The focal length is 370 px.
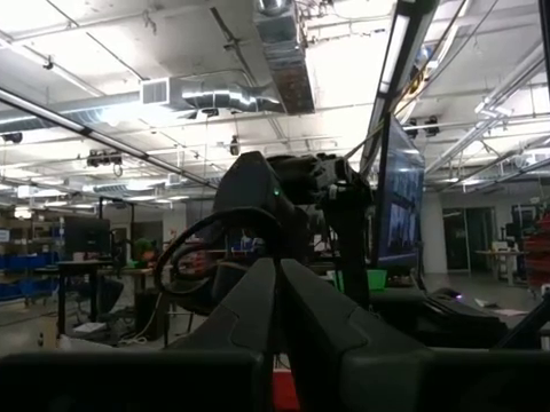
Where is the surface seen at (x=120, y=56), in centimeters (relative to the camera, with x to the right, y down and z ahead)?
(-126.1, -122.1, 292.7)

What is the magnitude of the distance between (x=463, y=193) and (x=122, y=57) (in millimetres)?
4285

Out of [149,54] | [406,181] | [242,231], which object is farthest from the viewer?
[149,54]

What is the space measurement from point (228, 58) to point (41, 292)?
3551 mm

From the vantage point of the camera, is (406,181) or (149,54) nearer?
(406,181)

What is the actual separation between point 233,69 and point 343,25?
1009 mm

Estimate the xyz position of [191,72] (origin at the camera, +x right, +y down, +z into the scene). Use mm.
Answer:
(-745, -1188, 3255)

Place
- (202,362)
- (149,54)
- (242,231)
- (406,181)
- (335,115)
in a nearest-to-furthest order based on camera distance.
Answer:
1. (202,362)
2. (242,231)
3. (406,181)
4. (149,54)
5. (335,115)

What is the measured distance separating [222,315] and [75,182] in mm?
5248

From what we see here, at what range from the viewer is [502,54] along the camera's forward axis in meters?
3.264

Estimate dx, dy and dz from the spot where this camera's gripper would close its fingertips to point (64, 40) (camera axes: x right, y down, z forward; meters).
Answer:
(-1.591, -1.273, 2.557)

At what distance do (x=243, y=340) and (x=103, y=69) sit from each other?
3.539m

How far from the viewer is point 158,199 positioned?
4.884 m

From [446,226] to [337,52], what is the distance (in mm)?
2878

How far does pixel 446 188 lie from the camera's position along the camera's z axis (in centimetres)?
496.0

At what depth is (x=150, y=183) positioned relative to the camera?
4.801 meters

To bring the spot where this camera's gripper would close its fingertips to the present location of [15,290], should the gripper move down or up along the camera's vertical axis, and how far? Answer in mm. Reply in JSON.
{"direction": "down", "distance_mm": 984}

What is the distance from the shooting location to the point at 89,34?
8.671 ft

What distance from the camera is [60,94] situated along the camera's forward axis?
331.4 cm

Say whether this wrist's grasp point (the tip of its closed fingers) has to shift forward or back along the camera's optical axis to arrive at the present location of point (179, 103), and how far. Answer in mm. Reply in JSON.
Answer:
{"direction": "forward", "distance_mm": 2899}

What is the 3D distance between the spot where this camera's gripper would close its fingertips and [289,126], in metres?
4.415

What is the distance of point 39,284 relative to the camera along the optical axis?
4270mm

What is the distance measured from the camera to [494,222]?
477.8 cm

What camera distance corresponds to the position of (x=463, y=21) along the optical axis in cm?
272.4

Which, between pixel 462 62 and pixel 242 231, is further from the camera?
pixel 462 62

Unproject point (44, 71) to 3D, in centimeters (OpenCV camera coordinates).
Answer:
(-195.8, -114.2, 297.4)

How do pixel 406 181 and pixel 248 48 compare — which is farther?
pixel 248 48
